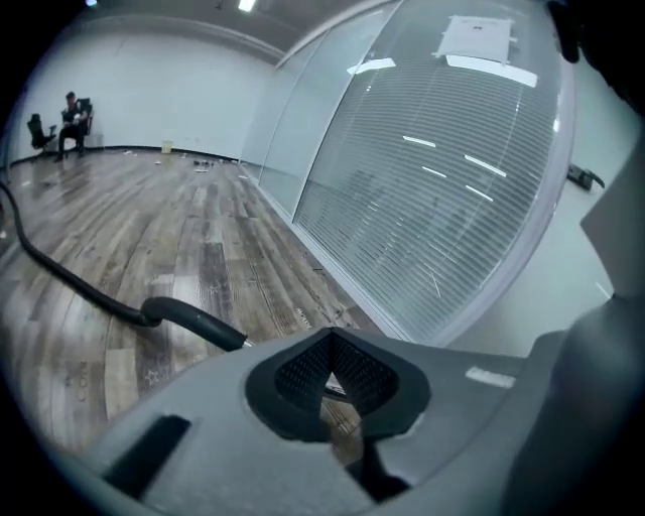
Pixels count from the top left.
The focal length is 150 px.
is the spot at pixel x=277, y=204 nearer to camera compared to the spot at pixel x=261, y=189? Yes
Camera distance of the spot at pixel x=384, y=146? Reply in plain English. As far as I can tell, the spot at pixel x=384, y=146 is 59.0 centimeters from the camera.
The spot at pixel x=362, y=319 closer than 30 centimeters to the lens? No
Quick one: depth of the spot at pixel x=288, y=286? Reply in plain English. The camera sees the spot at pixel x=288, y=286 at a depth of 61.0 centimeters.
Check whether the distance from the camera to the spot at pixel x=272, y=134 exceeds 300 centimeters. No
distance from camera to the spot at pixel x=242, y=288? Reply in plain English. Along the camera's viewing axis, the spot at pixel x=242, y=288 is 50.2 centimeters out.
